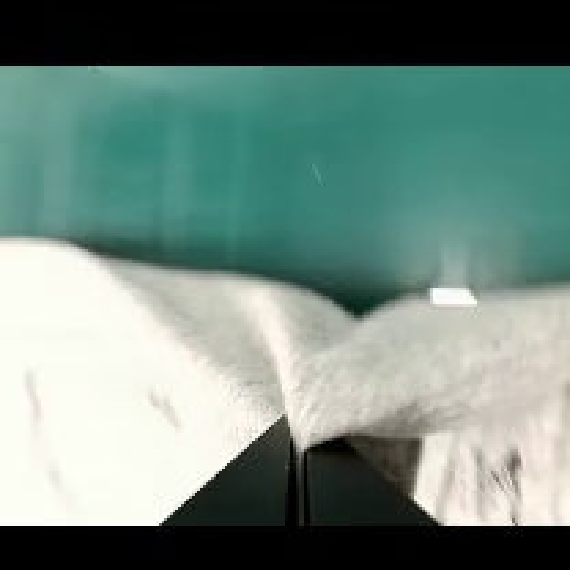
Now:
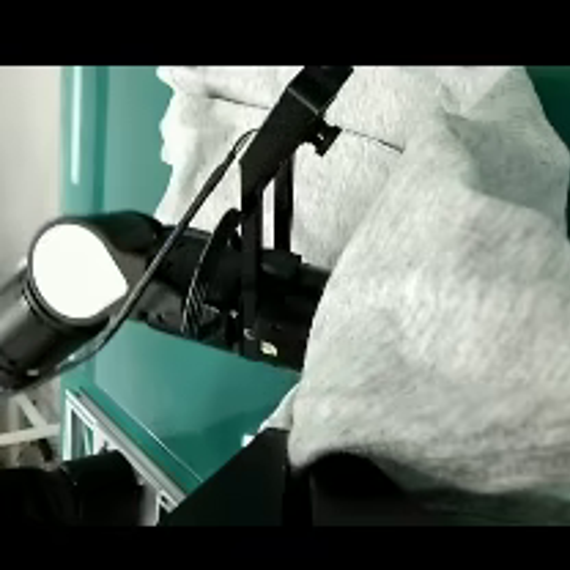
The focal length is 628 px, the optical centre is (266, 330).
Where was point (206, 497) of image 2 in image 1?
on the gripper
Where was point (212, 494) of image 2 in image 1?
on the gripper
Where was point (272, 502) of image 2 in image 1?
on the gripper
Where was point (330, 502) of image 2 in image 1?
on the gripper
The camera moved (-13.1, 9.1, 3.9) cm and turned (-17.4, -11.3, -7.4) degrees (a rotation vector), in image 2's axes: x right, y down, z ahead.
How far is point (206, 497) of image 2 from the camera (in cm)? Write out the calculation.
Match in image 1: it moves with the camera, so can't triangulate
Depth by eye ≈ 11.6 cm
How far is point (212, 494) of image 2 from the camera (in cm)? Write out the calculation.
Match in image 1: it moves with the camera, so can't triangulate
Depth by eye ≈ 11.7 cm
